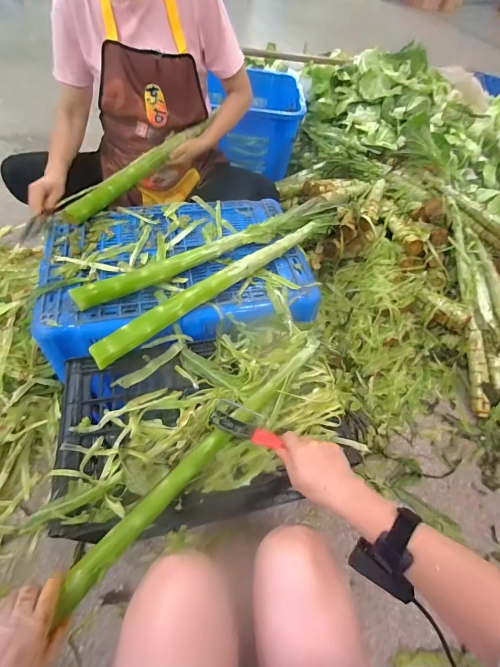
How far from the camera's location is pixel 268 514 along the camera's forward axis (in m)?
0.772

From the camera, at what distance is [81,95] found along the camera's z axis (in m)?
0.851

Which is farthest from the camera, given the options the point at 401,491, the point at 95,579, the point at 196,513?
the point at 401,491

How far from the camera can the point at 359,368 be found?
3.235 ft

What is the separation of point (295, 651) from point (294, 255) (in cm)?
68.2

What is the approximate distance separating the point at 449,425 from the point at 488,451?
114 millimetres

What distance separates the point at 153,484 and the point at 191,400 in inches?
5.80

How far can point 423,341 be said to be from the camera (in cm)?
106.0

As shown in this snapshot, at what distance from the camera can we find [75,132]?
2.871ft

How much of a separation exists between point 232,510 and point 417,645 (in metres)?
0.445

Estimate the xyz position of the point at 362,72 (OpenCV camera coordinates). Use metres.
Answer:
(0.532, -1.232, 1.524)

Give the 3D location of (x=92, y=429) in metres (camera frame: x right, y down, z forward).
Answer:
(-0.260, 0.159, 0.532)

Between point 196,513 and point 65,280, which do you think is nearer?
point 65,280

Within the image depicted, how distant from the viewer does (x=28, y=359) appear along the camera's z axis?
0.822m

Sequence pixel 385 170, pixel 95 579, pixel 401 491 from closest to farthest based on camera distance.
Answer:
pixel 95 579, pixel 401 491, pixel 385 170

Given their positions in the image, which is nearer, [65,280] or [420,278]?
[65,280]

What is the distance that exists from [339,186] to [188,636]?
1.229m

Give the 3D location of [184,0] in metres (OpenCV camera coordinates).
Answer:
(-0.152, -0.774, 0.749)

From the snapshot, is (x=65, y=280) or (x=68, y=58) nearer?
(x=65, y=280)

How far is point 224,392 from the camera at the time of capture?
0.584 meters

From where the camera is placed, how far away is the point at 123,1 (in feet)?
2.383

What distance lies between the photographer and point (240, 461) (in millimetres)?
528

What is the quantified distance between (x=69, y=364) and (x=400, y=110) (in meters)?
1.819
